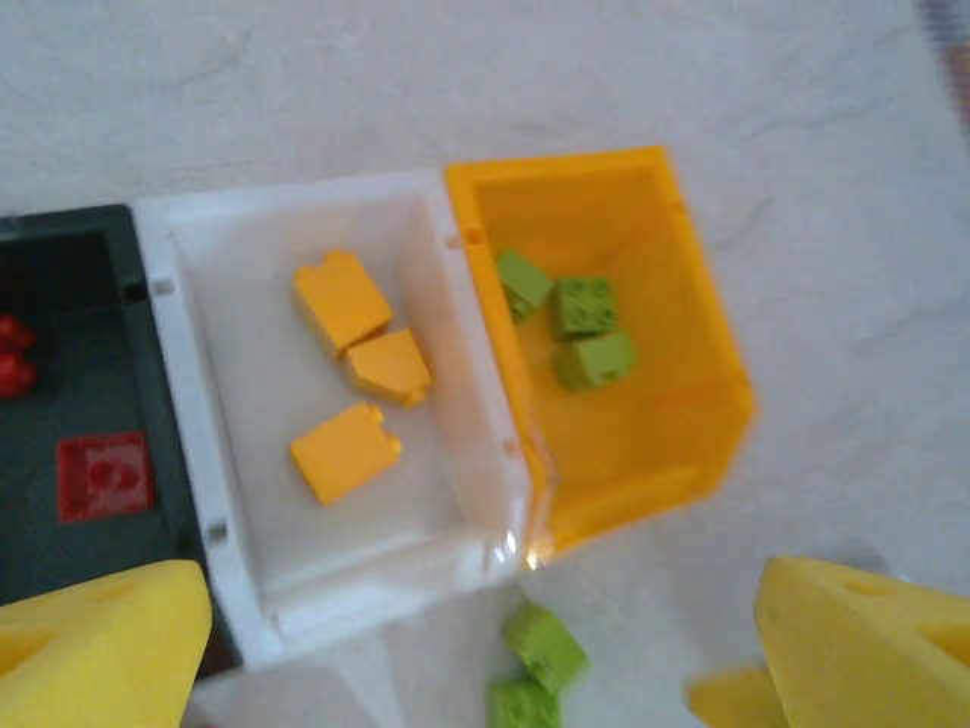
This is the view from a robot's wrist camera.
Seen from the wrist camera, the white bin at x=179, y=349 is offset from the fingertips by one hundred five millimetres left.
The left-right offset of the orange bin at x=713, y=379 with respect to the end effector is one hundred fifteen millimetres right.
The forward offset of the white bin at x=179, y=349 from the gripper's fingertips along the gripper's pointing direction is one hundred twenty-three millimetres.
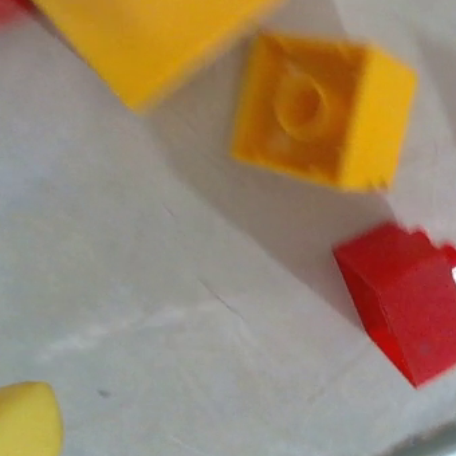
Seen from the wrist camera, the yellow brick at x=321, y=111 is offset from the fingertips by three millimetres right.
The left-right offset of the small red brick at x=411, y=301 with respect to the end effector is twenty-four millimetres right.
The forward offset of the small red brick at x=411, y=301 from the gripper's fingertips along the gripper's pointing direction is thirty-four millimetres.
